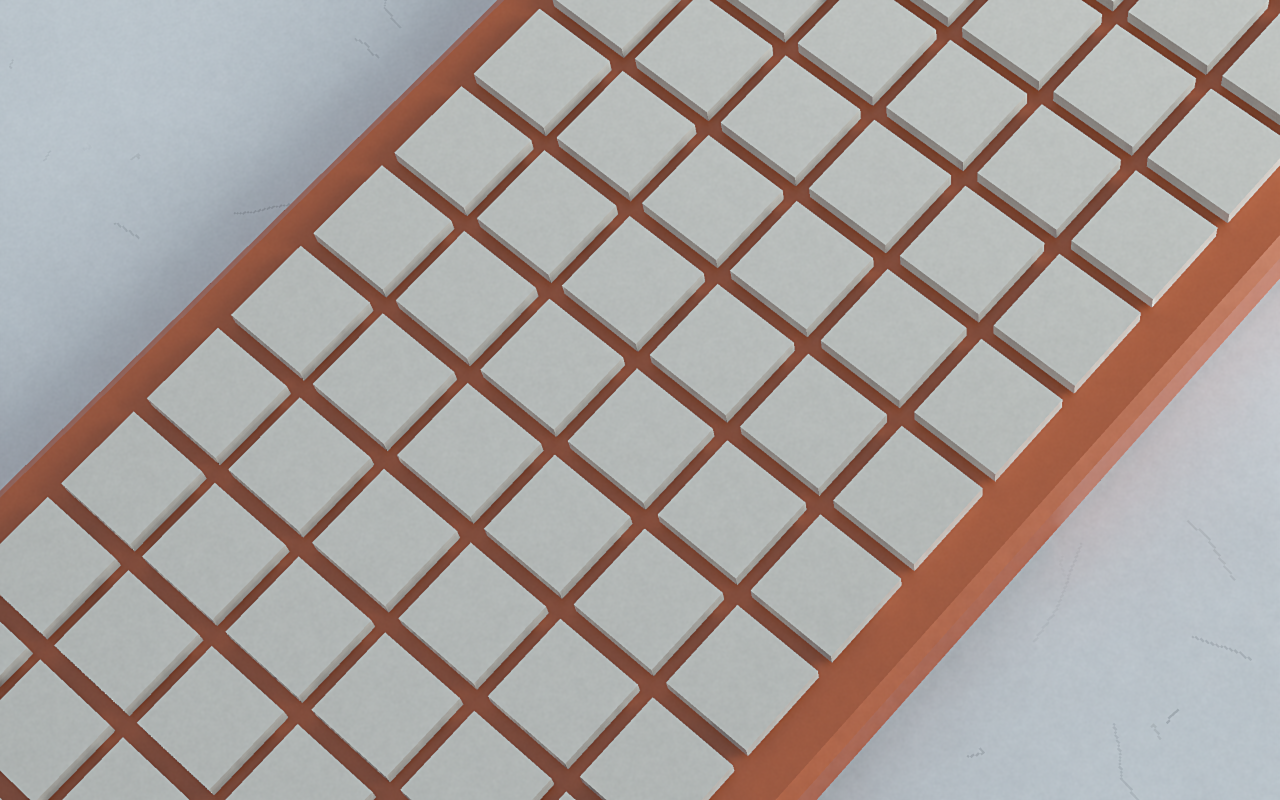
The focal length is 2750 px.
The camera is separated from the spot at pixel (x=19, y=129) by forty-eight centimetres.
The spot at pixel (x=314, y=443) and the spot at pixel (x=19, y=129) sit about nine centimetres from each other.
From the viewpoint of this photo, the spot at pixel (x=11, y=594) is forty-three centimetres away.
Measured from the camera, the spot at pixel (x=310, y=214) is forty-five centimetres away.
The actual distance between the spot at pixel (x=11, y=594) and the spot at pixel (x=1183, y=30) is close to twenty-one centimetres.
